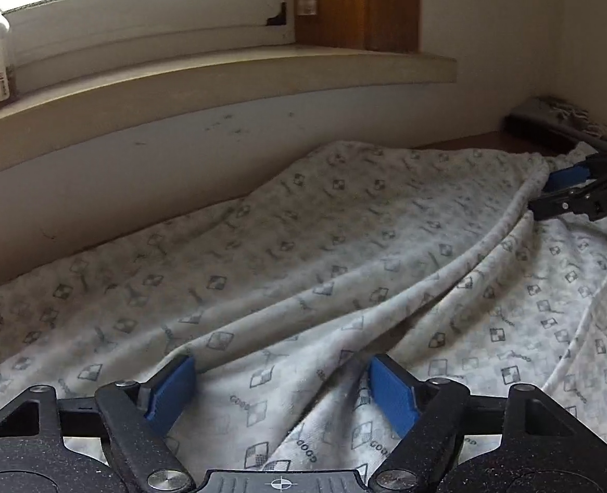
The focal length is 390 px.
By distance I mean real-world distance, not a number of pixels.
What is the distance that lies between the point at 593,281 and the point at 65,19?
0.450m

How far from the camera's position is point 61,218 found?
8.95 inches

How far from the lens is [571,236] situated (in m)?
0.263

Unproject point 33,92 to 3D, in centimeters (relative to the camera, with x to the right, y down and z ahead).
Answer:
(-20.0, -12.0, 22.3)

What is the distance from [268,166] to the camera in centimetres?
32.0

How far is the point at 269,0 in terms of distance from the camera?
0.349m

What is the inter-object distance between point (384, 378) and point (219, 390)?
0.218ft

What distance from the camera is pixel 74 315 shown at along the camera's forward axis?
0.185m

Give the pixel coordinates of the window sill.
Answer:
[220, 87]

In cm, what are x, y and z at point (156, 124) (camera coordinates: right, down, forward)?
(-10.0, -8.5, 24.7)

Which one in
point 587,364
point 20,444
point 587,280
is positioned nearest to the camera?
point 20,444

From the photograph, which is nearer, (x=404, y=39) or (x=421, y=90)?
(x=404, y=39)

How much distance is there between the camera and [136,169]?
9.86 inches

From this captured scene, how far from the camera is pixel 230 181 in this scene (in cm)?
30.3

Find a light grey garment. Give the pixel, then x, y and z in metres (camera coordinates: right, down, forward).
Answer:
[273,258], at (-0.018, 0.007, 0.231)

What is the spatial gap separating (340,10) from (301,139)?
0.141m

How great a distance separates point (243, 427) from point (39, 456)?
0.089 metres

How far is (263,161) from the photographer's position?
0.315 meters

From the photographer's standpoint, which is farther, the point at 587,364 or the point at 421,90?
the point at 421,90
